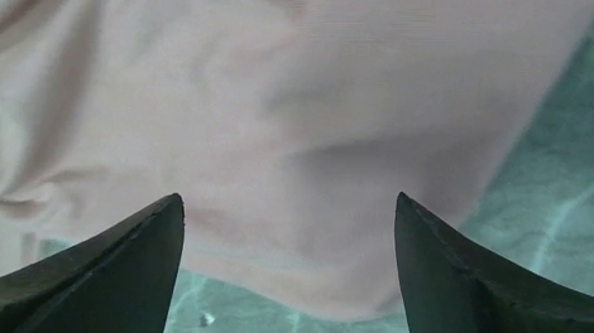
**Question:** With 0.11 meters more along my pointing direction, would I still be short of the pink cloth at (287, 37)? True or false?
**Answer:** false

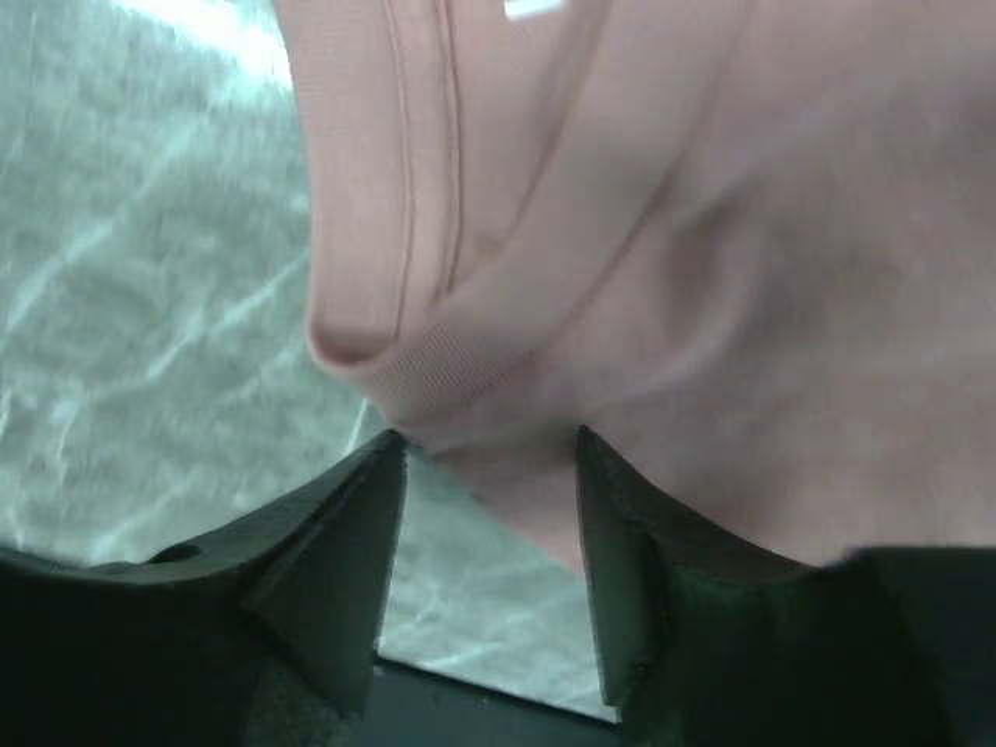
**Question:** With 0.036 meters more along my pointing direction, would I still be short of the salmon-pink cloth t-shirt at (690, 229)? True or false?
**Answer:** false

